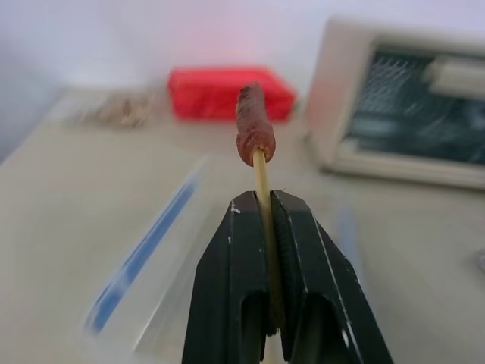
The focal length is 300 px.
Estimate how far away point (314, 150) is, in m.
0.46
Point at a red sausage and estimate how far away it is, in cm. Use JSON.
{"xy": [255, 129], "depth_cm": 12.0}
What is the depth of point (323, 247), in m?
0.07
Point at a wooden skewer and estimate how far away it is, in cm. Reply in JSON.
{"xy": [263, 191], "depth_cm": 9.4}
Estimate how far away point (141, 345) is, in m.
0.19
